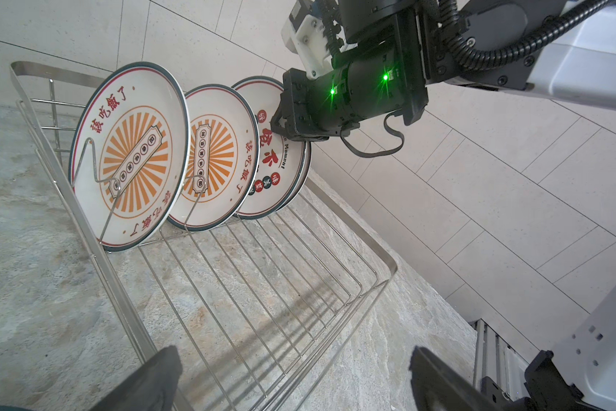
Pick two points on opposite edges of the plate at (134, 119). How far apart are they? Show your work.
True span: about 18.0 cm
Edge pixels: (116, 250), (141, 62)
Span in the image = sqrt((141 - 116)^2 + (250 - 62)^2) = 190 px
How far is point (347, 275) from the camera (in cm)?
46.9
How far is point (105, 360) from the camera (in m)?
0.208
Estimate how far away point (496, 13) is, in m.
0.169
